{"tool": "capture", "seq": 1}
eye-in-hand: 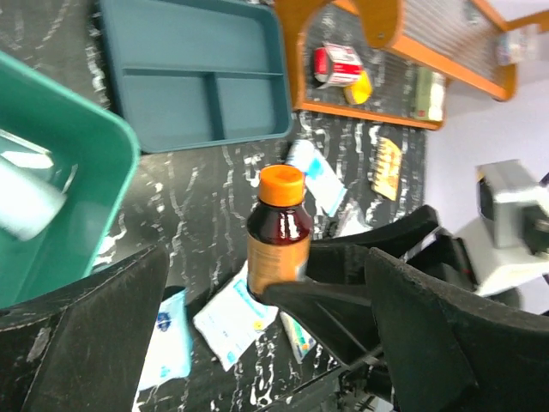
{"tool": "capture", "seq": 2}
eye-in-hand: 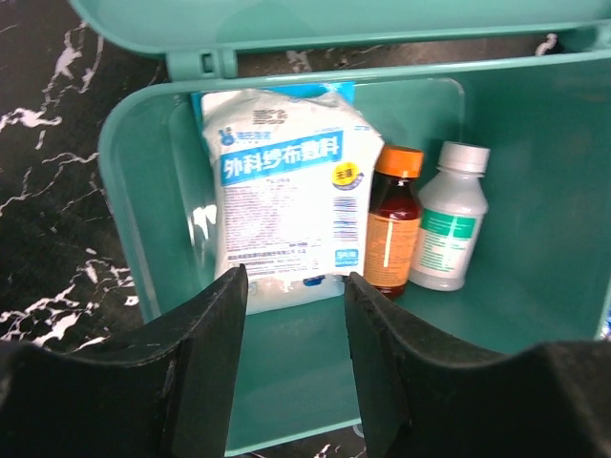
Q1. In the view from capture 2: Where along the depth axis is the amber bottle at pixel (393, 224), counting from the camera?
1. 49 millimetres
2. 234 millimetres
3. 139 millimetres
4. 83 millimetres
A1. 2

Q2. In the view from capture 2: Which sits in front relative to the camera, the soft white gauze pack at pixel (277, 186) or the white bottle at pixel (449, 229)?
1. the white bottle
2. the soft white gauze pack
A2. 2

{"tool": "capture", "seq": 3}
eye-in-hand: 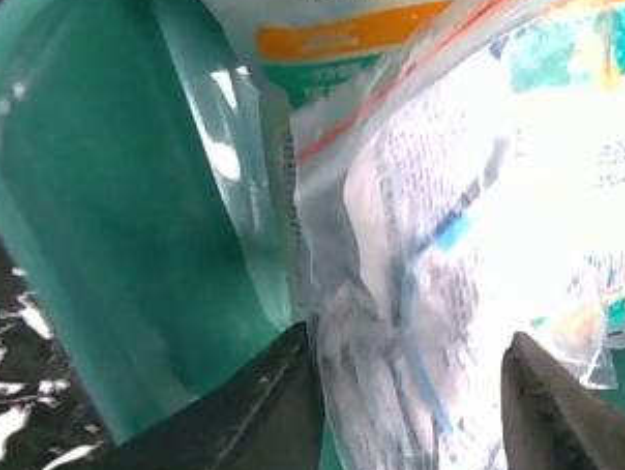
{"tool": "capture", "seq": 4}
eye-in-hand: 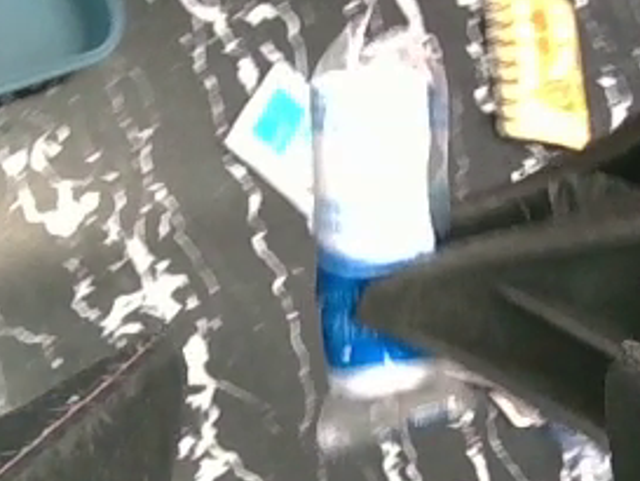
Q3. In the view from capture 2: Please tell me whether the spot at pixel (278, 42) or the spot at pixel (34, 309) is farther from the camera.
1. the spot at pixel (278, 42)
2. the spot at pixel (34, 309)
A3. 2

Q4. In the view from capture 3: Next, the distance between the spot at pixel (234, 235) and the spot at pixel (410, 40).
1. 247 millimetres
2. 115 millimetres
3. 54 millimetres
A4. 2

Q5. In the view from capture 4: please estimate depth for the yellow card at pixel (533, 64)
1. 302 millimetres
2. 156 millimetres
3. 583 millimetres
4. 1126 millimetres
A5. 3

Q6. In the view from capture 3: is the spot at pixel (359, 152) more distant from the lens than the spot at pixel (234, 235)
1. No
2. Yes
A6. 1

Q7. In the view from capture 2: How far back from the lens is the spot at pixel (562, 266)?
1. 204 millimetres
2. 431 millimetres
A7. 1

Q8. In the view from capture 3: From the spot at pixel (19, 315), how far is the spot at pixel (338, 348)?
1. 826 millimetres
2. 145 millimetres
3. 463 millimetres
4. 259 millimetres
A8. 2

